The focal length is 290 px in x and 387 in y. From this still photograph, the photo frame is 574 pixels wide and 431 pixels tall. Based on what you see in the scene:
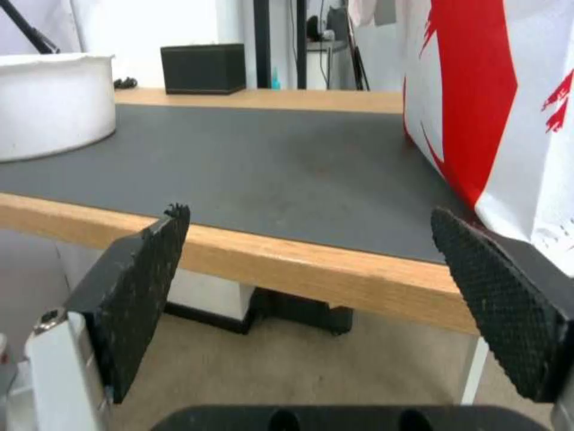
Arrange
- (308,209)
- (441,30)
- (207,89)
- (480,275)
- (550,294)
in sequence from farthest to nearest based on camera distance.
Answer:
(207,89)
(308,209)
(441,30)
(480,275)
(550,294)

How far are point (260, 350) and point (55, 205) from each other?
96.0cm

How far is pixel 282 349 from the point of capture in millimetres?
1186

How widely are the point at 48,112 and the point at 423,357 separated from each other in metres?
1.229

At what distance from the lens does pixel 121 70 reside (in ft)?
3.191

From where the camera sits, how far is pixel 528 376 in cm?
7.5

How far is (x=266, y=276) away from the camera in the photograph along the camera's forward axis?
0.930ft

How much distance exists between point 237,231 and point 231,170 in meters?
0.118

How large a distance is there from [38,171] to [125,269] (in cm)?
43.9

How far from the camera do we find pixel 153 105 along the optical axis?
2.310ft

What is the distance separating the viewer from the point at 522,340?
0.253 feet

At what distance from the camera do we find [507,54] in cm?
20.2

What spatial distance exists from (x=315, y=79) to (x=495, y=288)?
6.354ft

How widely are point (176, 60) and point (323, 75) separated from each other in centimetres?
132.5

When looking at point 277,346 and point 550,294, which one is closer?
point 550,294

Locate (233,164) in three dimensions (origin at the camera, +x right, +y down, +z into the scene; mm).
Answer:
(-76, -54, 410)

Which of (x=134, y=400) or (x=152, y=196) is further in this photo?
(x=134, y=400)

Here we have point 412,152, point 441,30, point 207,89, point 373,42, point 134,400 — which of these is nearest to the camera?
point 441,30

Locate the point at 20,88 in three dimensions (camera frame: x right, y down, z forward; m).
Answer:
(-0.325, -0.115, 0.351)

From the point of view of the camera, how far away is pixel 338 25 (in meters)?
2.368

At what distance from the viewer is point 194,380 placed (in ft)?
3.595

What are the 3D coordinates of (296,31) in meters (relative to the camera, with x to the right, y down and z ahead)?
(0.043, -0.692, 1.459)

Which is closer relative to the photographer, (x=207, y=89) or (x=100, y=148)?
(x=100, y=148)
